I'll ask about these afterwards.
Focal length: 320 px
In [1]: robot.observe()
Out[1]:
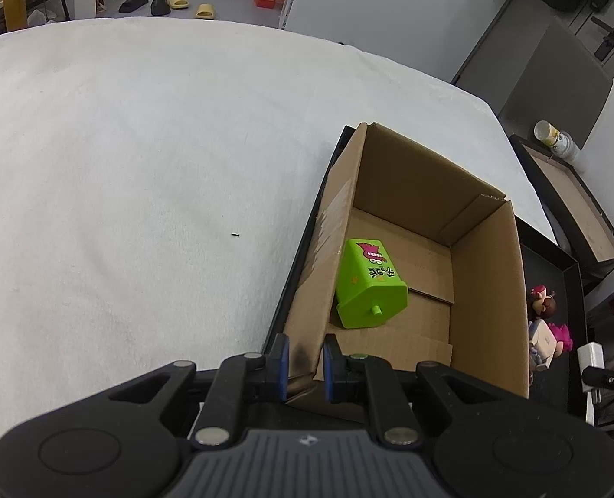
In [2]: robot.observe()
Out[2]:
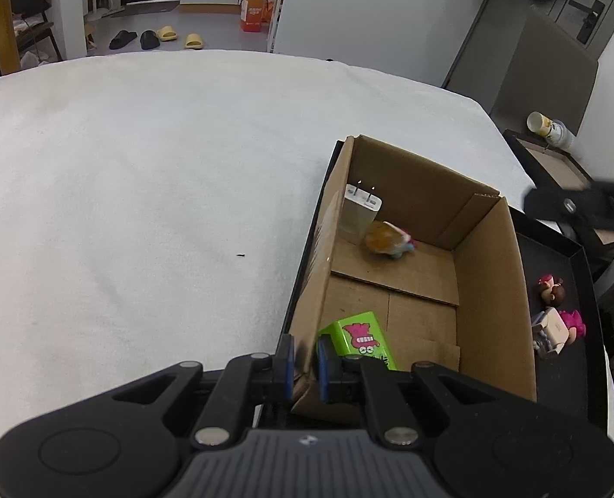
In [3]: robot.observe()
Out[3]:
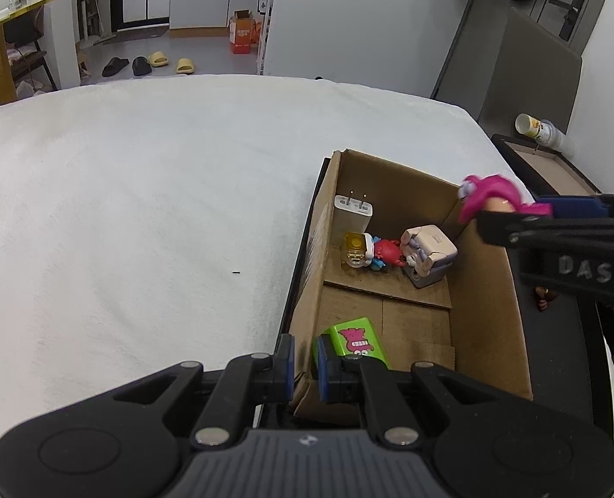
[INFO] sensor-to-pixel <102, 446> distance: 4.6 centimetres
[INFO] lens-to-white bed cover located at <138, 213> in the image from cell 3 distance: 32.1 centimetres
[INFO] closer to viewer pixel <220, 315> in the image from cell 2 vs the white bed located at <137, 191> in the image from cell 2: pixel <220, 315> in the image from cell 2
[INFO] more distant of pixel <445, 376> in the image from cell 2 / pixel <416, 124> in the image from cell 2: pixel <416, 124> in the image from cell 2
